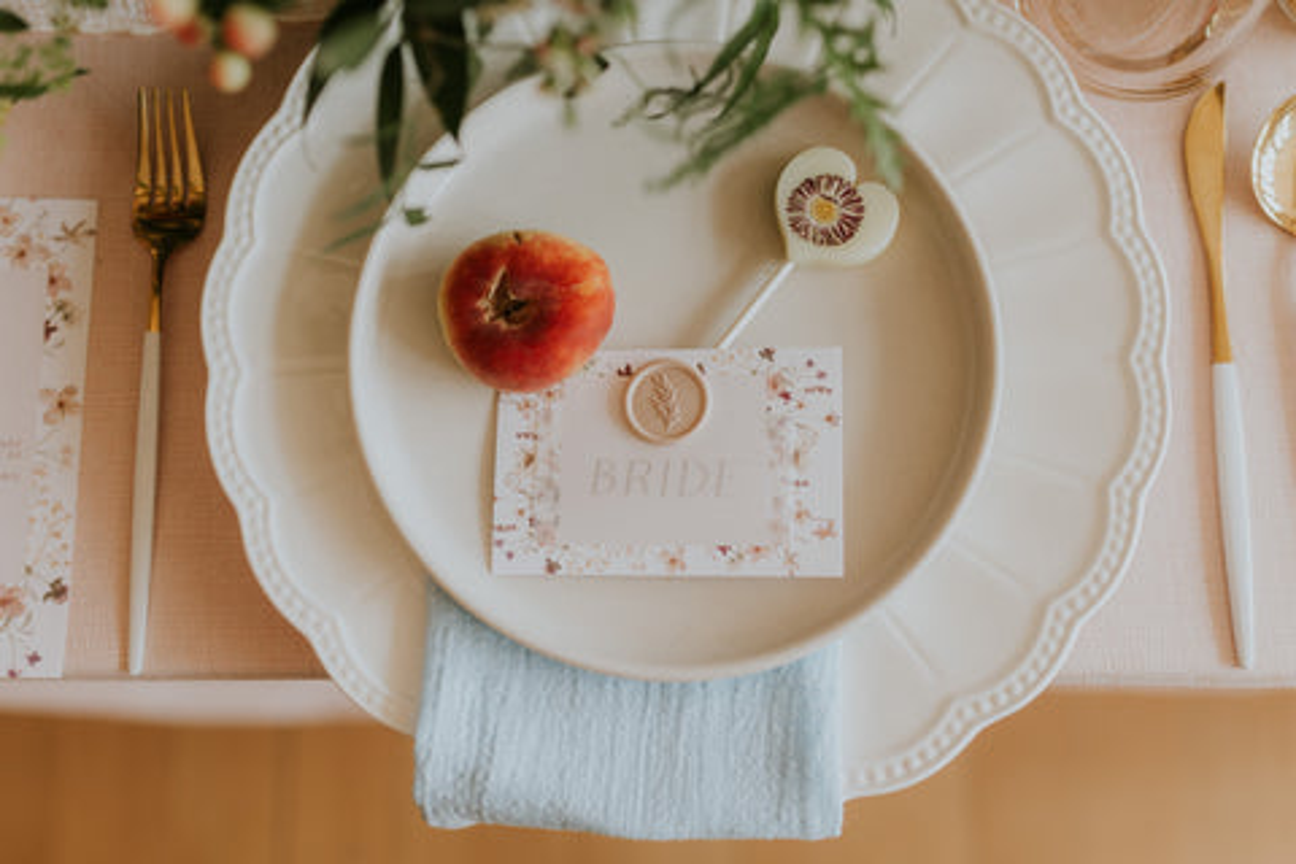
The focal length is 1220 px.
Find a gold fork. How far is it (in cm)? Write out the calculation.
Pixel: (160, 230)
Edges: (133, 673), (171, 95)
Apparent size = sqrt((171 - 133)^2 + (673 - 95)^2) = 579 px
Actual size: about 21.3 cm
Depth = focal length * actual size / apparent size = 1220 * 21.3 / 579 = 44.9 cm
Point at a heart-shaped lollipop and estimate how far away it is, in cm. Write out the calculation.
Pixel: (824, 222)
Edges: (719, 346), (854, 163)
Apparent size = sqrt((854 - 719)^2 + (346 - 163)^2) = 227 px
Actual size: about 7.6 cm
Depth = focal length * actual size / apparent size = 1220 * 7.6 / 227 = 40.8 cm
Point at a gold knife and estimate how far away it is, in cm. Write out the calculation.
Pixel: (1221, 363)
Edges: (1205, 93), (1248, 665)
Apparent size = sqrt((1248 - 1205)^2 + (665 - 93)^2) = 574 px
Actual size: about 20.8 cm
Depth = focal length * actual size / apparent size = 1220 * 20.8 / 574 = 44.2 cm
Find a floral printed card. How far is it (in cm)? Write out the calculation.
Pixel: (676, 468)
Edges: (495, 487), (841, 449)
Apparent size = sqrt((841 - 495)^2 + (487 - 449)^2) = 348 px
Actual size: about 11.5 cm
Depth = focal length * actual size / apparent size = 1220 * 11.5 / 348 = 40.3 cm
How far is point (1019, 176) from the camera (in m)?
0.416
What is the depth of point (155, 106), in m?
0.452
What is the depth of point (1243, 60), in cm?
45.4
